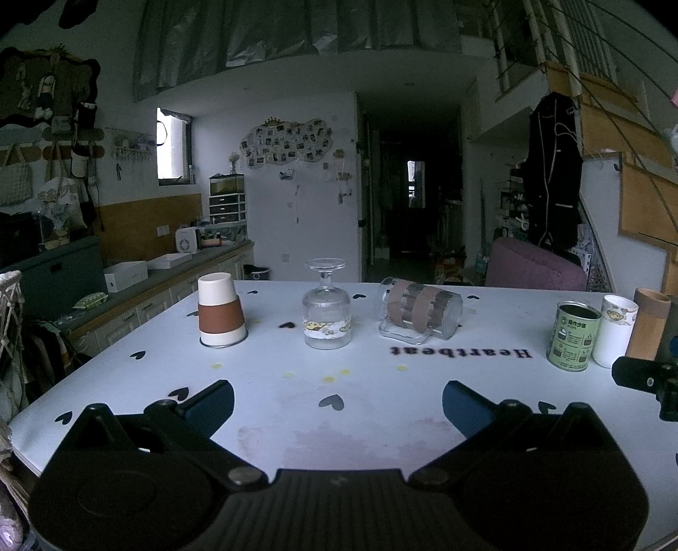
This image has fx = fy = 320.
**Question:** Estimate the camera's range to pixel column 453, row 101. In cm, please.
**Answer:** I'd say 240.0 centimetres.

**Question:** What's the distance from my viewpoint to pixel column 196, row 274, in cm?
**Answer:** About 203.0 centimetres.

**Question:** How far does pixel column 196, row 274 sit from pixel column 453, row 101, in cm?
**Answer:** About 272.3 centimetres, straight-line.

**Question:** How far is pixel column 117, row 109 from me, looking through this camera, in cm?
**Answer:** 156.3 centimetres, roughly.

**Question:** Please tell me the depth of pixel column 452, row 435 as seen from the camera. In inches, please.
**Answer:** Approximately 10.7 inches.

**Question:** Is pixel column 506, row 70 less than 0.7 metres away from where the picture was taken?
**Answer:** nope

